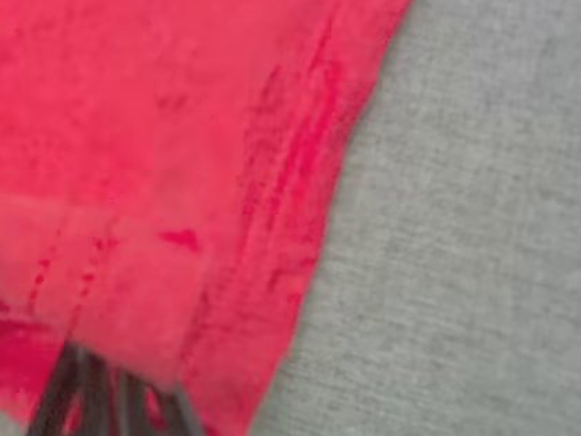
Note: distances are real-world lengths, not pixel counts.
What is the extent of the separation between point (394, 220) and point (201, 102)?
5.3cm

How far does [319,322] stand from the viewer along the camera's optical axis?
0.512ft

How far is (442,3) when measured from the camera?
0.193 m

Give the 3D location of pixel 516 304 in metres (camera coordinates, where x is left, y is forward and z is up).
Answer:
(-0.047, 0.163, -0.019)

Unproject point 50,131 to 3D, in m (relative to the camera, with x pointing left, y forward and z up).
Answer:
(0.059, 0.165, 0.022)

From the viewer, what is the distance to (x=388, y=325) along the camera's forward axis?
0.158 metres

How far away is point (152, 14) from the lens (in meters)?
0.180

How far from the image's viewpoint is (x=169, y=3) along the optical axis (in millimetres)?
182

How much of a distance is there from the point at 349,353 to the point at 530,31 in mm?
94

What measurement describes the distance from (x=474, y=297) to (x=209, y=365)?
0.060 m

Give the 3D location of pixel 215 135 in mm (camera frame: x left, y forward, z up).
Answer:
(18, 166, 20)

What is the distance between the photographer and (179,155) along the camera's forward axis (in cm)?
16.3

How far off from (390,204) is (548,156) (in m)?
0.038

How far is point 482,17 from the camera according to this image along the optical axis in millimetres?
193

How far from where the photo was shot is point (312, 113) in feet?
0.562

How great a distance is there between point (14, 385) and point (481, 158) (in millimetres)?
119

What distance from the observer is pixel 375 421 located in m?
0.150
